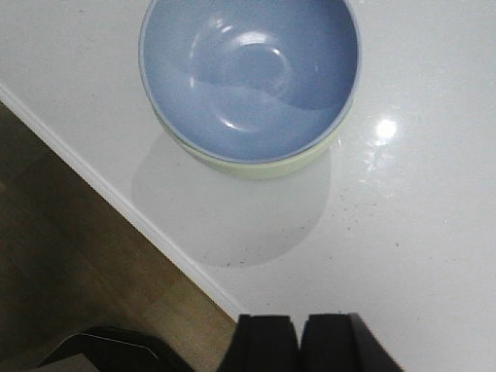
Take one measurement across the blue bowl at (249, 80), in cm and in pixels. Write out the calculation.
Actual size ~ 12.9 cm
Opposite edges: (143, 82), (354, 82)
Apparent size = 354 - 143 = 211 px
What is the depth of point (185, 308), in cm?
110.1
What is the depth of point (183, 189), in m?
0.346
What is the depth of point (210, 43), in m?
0.336
